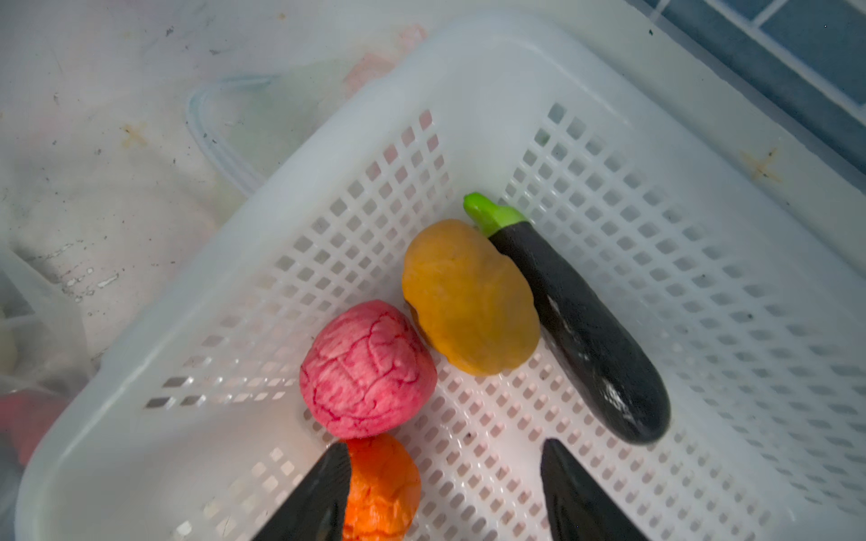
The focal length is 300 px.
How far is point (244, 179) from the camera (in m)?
0.228
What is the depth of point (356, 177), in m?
0.126
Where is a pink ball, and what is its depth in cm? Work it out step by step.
Location: (368, 370)
Edge pixels: (331, 321), (397, 425)
Apparent span = √((397 − 331)² + (425 − 321)²) = 123 px
Actual span ≈ 5.8 cm
Distance from the camera = focal length × actual span ÷ apparent span = 300 × 5.8 ÷ 123 = 14.1 cm
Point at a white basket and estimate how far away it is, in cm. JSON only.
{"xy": [187, 440], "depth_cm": 14.5}
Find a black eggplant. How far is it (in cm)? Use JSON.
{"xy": [611, 373], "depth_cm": 15.9}
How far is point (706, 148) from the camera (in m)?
0.113
